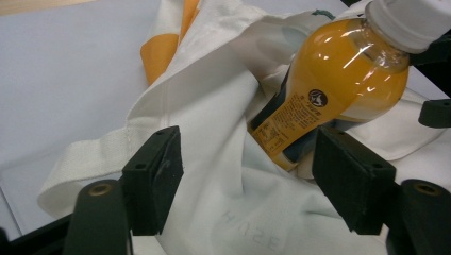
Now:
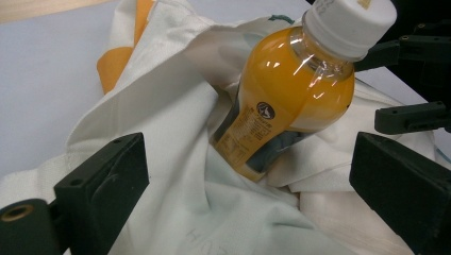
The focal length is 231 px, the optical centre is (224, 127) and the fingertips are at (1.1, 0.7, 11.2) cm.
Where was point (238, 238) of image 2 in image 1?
[274, 222]
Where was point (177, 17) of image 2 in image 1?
[230, 6]
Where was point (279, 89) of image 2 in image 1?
[334, 77]
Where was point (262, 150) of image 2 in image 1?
[303, 138]
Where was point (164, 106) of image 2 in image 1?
[209, 91]
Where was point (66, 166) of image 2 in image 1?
[126, 138]
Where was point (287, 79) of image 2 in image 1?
[344, 67]
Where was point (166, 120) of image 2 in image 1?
[210, 105]
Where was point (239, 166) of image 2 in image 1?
[275, 154]
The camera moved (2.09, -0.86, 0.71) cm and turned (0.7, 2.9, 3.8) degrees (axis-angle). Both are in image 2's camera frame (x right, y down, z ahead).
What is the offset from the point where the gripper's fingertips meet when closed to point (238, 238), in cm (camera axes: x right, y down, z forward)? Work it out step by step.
Same point in image 1: (274, 222)
Lens distortion: small
With the camera's turn undone = (274, 222) rotated by (-0.7, -2.9, -3.8) degrees = (268, 221)
Parallax in x = 268 - 238 = 30 px
Pixels from centre = 268 - 224 = 44 px
Depth = (focal length * move right - pixels from centre * move ahead) / parallax = (231 * 2.09 - 44 * 0.71) / 30 = (482.79 - 31.24) / 30 = 451.55 / 30 = 15.1 cm
Right of the camera = (x - centre x) * depth / focal length = (238 - 224) * 15.1 / 231 = 0.9 cm
Down from the camera = (y - centre y) * depth / focal length = (238 - 127) * 15.1 / 231 = 7.3 cm
Offset = (right, down, depth) - fingertips = (0.9, 7.3, 15.1) - (1.1, 0.7, 11.2) = (-0.2, 6.6, 3.9) cm
If I closed now, would that point be between the fingertips? no
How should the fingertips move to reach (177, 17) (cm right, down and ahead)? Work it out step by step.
Same point in image 1: (230, 6)
Lens distortion: small
With the camera's turn undone = (230, 6) rotated by (-0.7, -2.9, -3.8) degrees = (210, 10)
Parallax in x = 210 - 177 = 33 px
Pixels from centre = 210 - 224 = -14 px
Depth = (focal length * move right - pixels from centre * move ahead) / parallax = (231 * 2.09 - (-14) * 0.71) / 33 = (482.79 - (-9.94)) / 33 = 492.73 / 33 = 14.9 cm
Right of the camera = (x - centre x) * depth / focal length = (177 - 224) * 14.9 / 231 = -3.0 cm
Down from the camera = (y - centre y) * depth / focal length = (17 - 127) * 14.9 / 231 = -7.1 cm
Offset = (right, down, depth) - fingertips = (-3.0, -7.1, 14.9) - (1.1, 0.7, 11.2) = (-4.1, -7.8, 3.7) cm
If I closed now, would that point be between the fingertips? no
